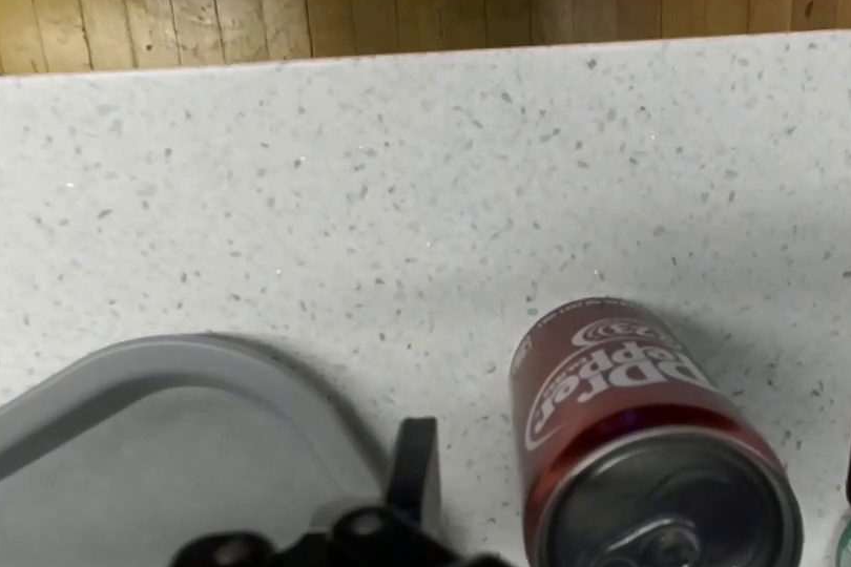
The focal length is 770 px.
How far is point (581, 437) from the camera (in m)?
0.157
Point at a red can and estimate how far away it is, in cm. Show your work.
Pixel: (659, 509)
Edges: (522, 470), (768, 444)
Size in pixels = sqrt((768 - 522)^2 + (470 - 444)^2) = 247 px
Actual size: about 5.2 cm
Depth = focal length * actual size / size in pixels = 770 * 5.2 / 247 = 16.2 cm
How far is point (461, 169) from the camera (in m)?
0.231
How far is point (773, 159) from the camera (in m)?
0.233
